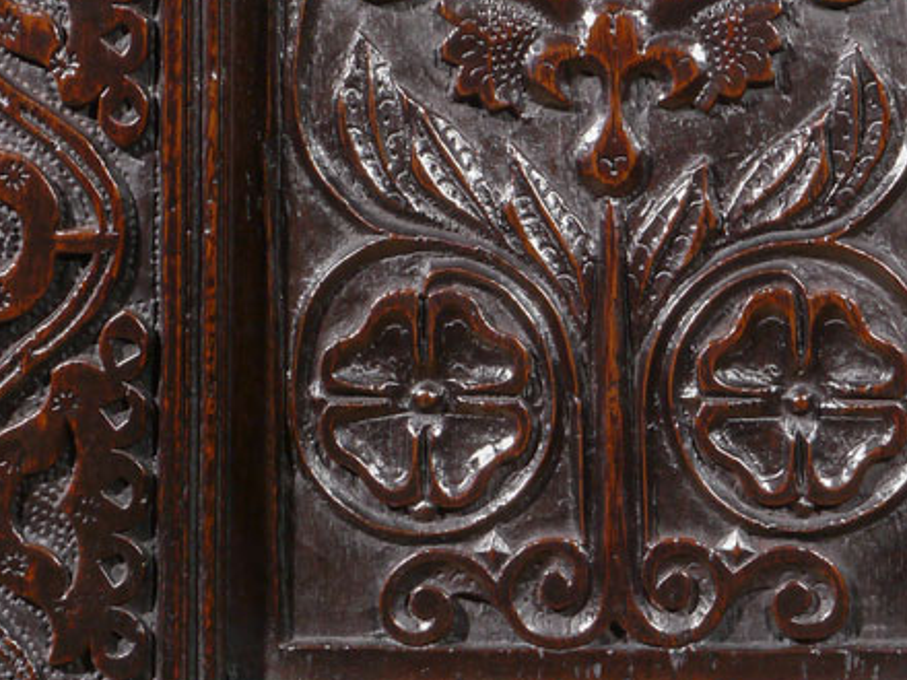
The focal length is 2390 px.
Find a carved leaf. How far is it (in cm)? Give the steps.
Position in the image: (821, 157)
Opposite edges: (741, 231), (885, 89)
Apparent size = √((885 - 741)² + (231 - 89)²) = 202 px
Physical size ≈ 7.0 cm
Depth = focal length · physical size / apparent size = 2390 · 7.0 / 202 = 82.8 cm
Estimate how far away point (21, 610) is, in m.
0.823
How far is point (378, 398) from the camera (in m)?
0.831
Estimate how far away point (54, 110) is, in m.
0.809
